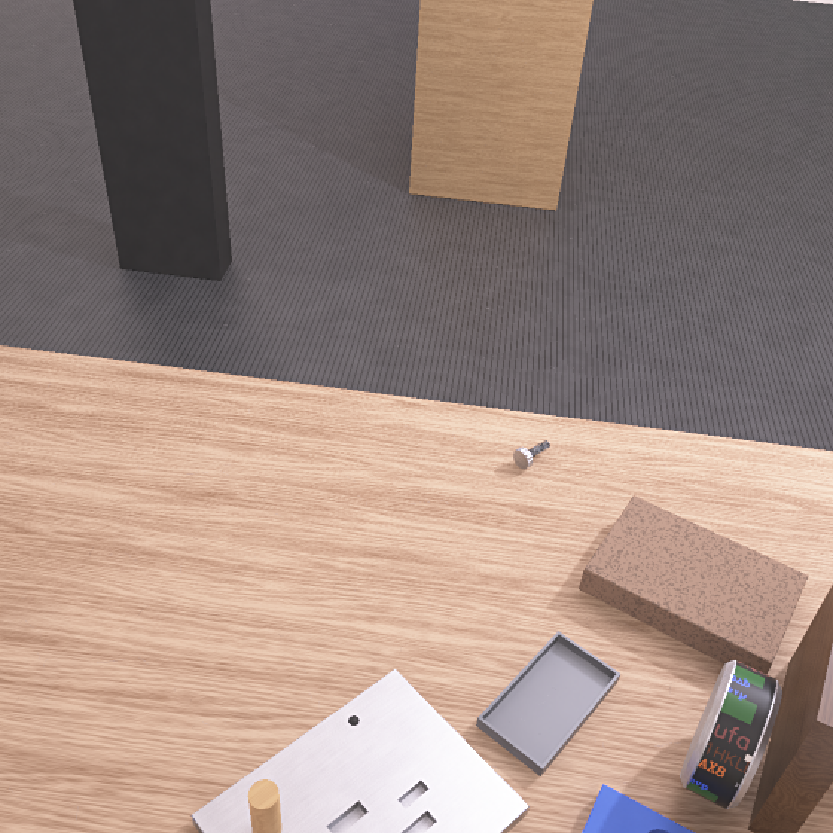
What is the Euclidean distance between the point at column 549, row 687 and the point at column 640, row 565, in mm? 124 mm
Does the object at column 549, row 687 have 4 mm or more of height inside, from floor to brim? Yes
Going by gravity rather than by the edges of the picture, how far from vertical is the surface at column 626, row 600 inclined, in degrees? 1 degree
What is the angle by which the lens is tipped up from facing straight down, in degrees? 50 degrees
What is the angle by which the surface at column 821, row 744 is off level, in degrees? 90 degrees
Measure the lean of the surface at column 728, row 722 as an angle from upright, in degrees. 60 degrees
